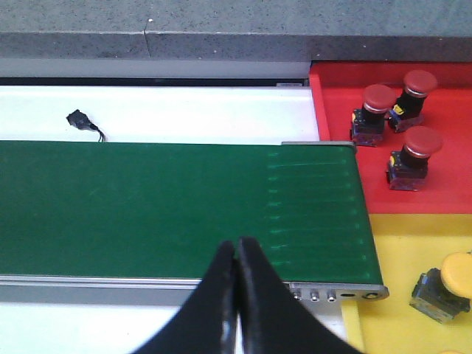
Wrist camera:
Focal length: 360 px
**Question:** Suppose a grasp at the current spot misses the lowest yellow button at <445, 286>. Seen from the camera, which side of the lowest yellow button at <445, 286> did the empty grasp land on, left or right?
**Answer:** left

**Question:** Would a person facing the camera need to reach to their left to get the lowest yellow button at <445, 286>?
**Answer:** yes

